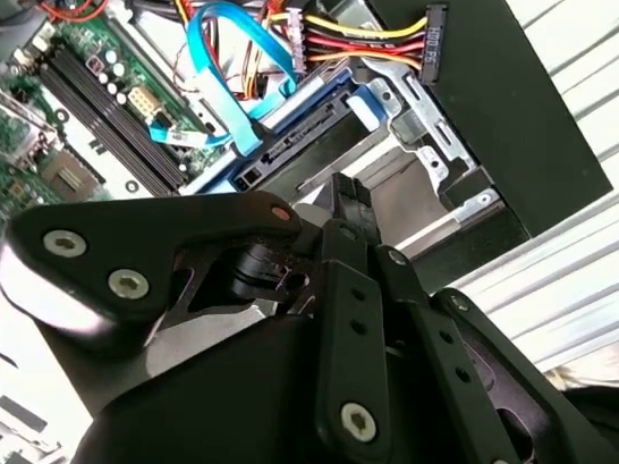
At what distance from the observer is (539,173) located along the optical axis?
173 millimetres

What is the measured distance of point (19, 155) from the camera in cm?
36.3

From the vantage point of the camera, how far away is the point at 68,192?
37.9cm

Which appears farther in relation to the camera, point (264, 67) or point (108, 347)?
point (264, 67)

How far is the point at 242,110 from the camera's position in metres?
0.16

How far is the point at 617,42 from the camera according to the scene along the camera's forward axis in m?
0.30

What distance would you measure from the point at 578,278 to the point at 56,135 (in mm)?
453

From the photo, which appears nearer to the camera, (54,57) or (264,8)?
(264,8)

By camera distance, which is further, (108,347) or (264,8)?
(264,8)

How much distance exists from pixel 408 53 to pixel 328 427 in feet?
0.42

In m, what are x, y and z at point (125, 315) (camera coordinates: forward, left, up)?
(0.067, 0.028, -0.013)

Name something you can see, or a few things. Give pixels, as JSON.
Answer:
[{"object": "light-blue flat cable", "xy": [200, 52]}]

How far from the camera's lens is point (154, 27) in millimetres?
323

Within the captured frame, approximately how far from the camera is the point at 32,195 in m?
0.38

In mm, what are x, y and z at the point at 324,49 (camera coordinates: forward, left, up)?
(162, -6, 66)

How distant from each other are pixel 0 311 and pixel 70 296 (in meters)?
0.02

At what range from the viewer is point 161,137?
0.30 metres

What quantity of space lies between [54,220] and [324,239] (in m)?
0.06
